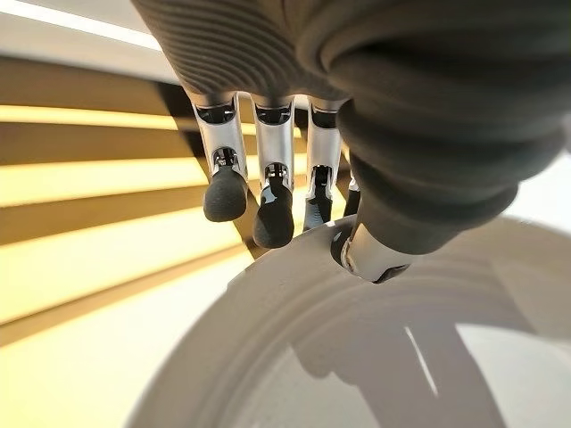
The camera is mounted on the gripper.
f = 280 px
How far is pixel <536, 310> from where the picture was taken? 13.7 centimeters.
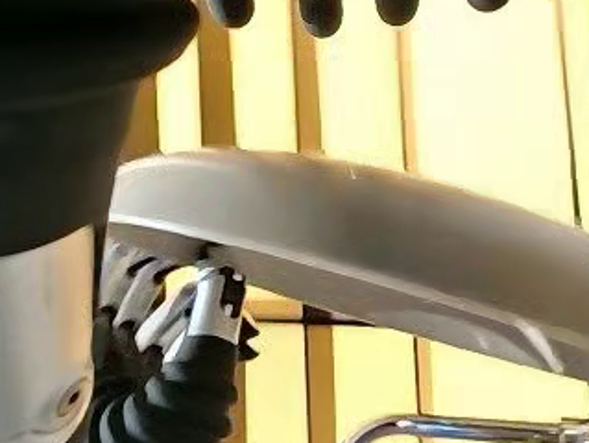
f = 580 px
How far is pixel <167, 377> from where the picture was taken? 28.9 centimeters.
